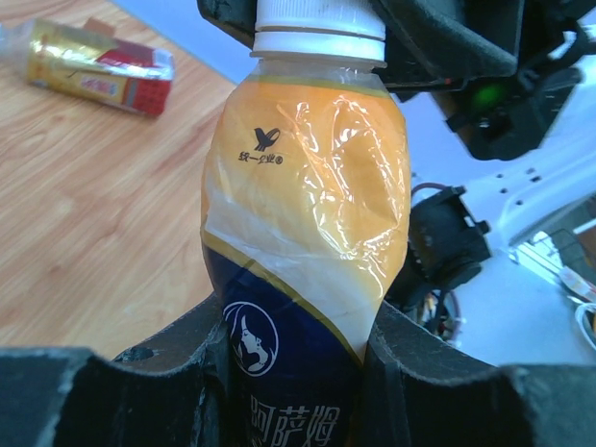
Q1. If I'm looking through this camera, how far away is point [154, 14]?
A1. 66.0cm.

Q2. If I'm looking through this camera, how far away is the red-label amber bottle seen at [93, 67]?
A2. 42.6cm.

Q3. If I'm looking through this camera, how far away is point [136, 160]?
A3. 44.6cm.

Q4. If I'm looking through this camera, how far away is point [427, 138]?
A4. 71.9cm.

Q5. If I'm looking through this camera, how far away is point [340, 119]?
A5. 8.2cm.

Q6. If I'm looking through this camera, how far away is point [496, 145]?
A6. 25.5cm.

